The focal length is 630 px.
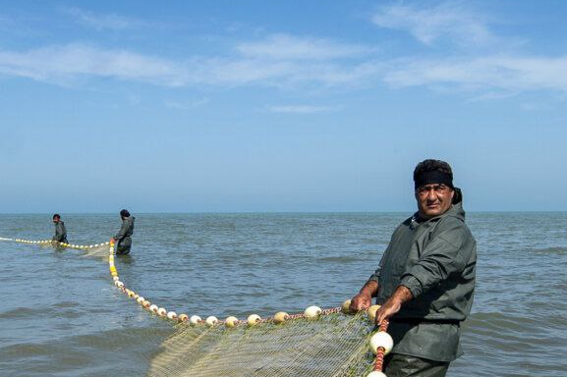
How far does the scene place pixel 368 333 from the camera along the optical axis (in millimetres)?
5194

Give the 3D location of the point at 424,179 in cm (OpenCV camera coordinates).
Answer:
(83, -4, 402)

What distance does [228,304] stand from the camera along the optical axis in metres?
11.5

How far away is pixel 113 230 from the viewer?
56.8 m

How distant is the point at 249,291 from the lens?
13474 mm

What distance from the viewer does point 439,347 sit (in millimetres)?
4104

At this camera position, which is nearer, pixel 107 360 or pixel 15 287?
pixel 107 360

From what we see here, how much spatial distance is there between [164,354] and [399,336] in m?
4.03

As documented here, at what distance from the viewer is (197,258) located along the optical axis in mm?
22802

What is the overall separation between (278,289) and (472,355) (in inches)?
257

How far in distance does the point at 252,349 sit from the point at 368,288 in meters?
2.58

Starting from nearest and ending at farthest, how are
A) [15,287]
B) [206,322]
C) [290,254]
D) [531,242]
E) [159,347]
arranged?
[206,322], [159,347], [15,287], [290,254], [531,242]

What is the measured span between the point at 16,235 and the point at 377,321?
4719 centimetres

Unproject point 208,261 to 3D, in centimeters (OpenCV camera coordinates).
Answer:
(-262, 257, 2151)

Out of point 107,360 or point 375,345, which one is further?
point 107,360

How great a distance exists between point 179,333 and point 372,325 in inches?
154

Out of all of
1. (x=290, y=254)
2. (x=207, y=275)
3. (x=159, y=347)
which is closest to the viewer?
(x=159, y=347)

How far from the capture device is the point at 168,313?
7.33m

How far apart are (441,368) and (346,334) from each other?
2.05 meters

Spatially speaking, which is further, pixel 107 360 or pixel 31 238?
pixel 31 238

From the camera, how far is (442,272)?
369cm

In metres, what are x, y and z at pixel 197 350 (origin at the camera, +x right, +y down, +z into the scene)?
(-1.00, 1.89, 7.02)

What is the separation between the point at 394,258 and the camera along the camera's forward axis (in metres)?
4.16
